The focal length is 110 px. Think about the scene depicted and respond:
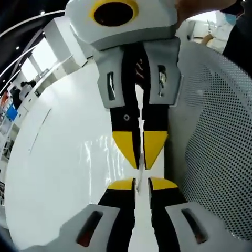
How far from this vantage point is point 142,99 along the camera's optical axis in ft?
1.00

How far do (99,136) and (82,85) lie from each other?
1.248ft

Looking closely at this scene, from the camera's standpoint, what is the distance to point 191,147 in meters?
0.16

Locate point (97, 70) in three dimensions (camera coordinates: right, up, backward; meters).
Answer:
(-0.179, 0.327, -0.593)

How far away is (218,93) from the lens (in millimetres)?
116

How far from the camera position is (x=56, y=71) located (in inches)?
92.91

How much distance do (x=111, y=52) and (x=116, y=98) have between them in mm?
46

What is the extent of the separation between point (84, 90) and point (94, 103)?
16.1cm

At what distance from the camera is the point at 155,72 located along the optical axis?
0.270ft

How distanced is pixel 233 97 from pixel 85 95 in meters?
0.48

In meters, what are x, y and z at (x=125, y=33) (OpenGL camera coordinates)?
(-0.003, 0.069, -0.062)

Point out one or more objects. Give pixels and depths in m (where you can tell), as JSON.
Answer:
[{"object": "white table", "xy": [47, 173]}, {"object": "bag", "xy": [106, 152], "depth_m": 0.243}]

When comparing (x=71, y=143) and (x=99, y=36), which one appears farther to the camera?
(x=71, y=143)

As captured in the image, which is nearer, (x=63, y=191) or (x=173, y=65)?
(x=173, y=65)

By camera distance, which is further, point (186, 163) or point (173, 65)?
point (186, 163)

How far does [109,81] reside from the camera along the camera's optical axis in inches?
4.02

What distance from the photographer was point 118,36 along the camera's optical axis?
0.07 metres

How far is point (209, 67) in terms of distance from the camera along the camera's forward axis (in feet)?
0.41
